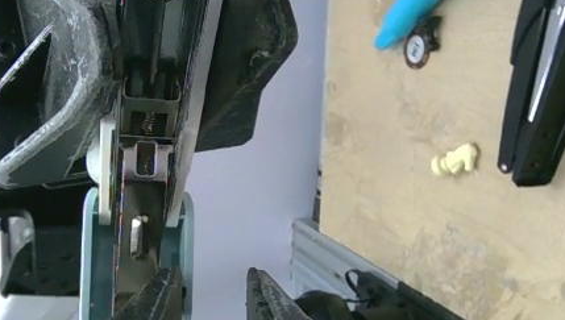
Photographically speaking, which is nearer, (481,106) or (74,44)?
(74,44)

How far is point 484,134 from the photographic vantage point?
21.16 inches

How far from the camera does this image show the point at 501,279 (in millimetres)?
524

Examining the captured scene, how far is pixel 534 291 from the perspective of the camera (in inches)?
19.31

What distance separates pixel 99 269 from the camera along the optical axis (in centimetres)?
13.9

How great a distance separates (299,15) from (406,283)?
394 millimetres

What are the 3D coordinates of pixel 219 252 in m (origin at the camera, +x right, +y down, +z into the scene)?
(-0.096, 0.138, 0.847)

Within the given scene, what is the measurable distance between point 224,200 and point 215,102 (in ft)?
2.32

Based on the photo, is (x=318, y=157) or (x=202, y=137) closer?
(x=202, y=137)

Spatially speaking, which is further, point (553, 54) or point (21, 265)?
point (553, 54)

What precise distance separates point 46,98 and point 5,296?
0.21m

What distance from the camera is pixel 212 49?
0.390 feet

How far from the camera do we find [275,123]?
2.755 feet

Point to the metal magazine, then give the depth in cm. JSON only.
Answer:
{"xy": [152, 86], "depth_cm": 12.0}

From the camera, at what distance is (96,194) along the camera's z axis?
140 mm

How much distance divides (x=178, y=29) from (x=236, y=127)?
5.2 centimetres

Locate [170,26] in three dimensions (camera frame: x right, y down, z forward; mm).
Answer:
(-23, -27, 116)

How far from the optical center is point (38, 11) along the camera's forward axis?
0.15 metres
